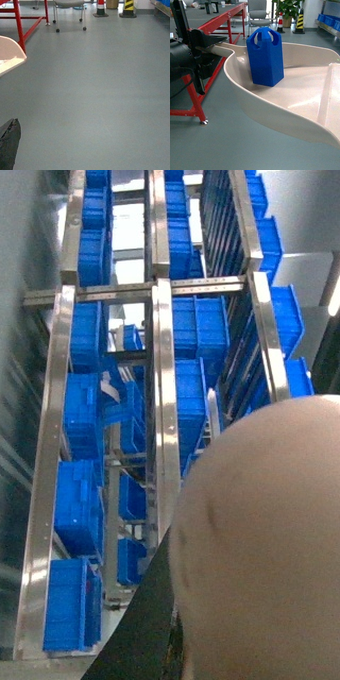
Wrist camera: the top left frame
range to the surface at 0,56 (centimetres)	30.1
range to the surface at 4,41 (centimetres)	29.6
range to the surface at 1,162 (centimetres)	8.0
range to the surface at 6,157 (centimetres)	8.5
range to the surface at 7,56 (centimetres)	29.8
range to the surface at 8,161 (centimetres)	8.9
